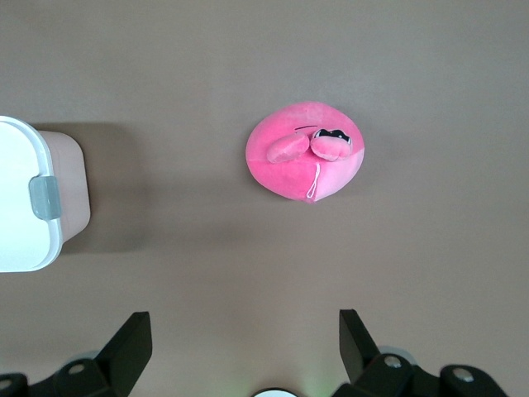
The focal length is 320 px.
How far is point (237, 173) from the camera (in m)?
0.61
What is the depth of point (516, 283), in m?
0.64
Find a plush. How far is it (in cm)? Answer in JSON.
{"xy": [306, 149], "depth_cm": 43.5}
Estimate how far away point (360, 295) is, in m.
0.66
